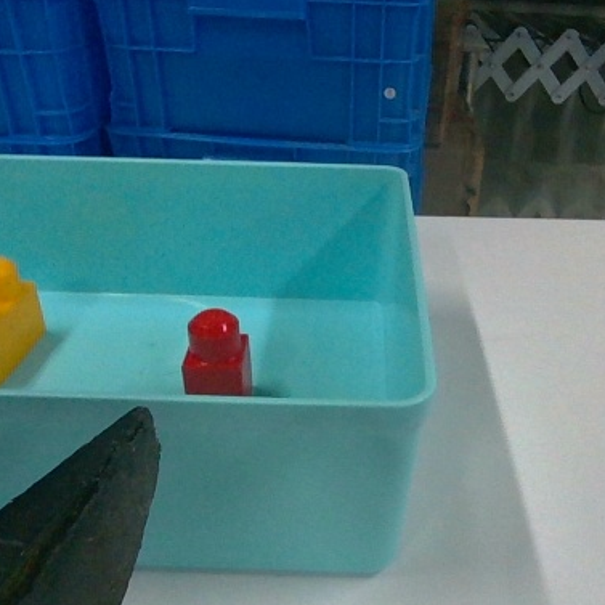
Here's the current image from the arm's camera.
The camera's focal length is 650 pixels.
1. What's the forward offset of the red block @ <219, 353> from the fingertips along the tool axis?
18.3 centimeters
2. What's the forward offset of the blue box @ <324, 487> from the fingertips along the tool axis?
8.7 centimeters
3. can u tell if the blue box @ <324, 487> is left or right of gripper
left
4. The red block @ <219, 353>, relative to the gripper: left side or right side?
left
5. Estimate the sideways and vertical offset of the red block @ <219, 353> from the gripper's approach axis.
left by 8.2 centimeters / down by 11.4 centimeters
